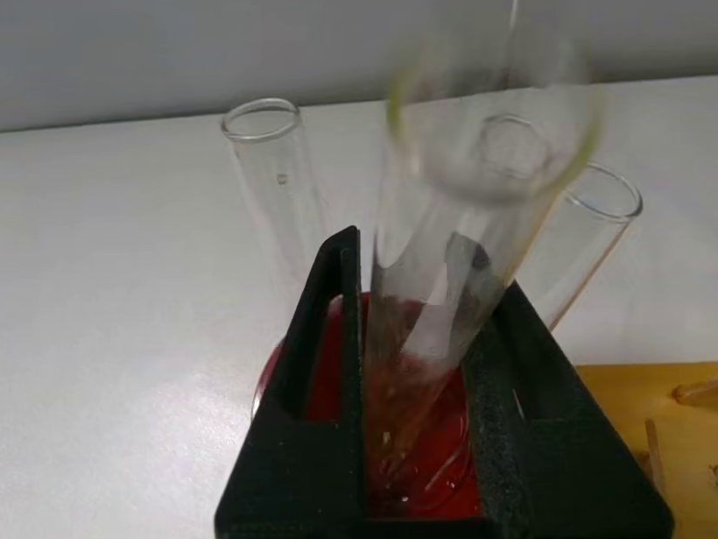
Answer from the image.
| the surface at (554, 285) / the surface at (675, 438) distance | 0.119m |
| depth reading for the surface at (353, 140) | 0.326m |
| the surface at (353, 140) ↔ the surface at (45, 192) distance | 0.190m |
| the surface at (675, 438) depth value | 0.168m |
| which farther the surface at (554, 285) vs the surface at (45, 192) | the surface at (45, 192) |
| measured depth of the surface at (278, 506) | 0.070m |
